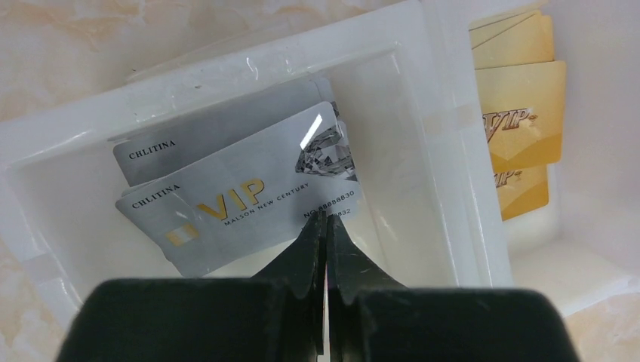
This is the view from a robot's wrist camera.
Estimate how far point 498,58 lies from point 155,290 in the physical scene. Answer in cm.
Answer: 17.6 centimeters
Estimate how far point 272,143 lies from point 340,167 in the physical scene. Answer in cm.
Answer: 3.0 centimeters
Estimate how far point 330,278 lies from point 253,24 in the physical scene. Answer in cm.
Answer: 12.5 centimeters
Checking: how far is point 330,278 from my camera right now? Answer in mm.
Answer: 78 millimeters
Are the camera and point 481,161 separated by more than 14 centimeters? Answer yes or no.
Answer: no
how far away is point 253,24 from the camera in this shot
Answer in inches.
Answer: 5.9 inches
